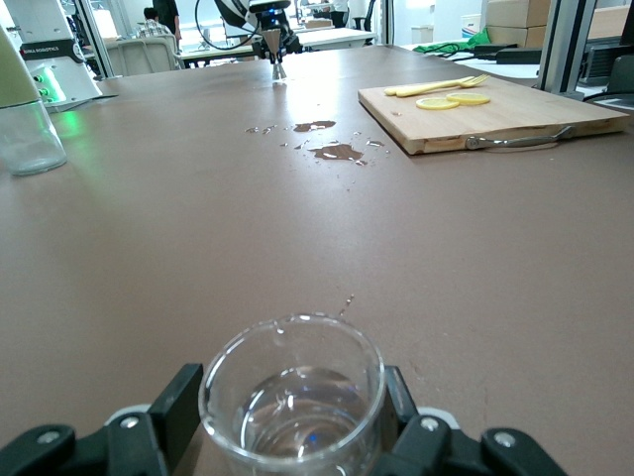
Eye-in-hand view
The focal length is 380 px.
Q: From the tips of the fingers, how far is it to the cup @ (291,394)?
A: 0.008 m
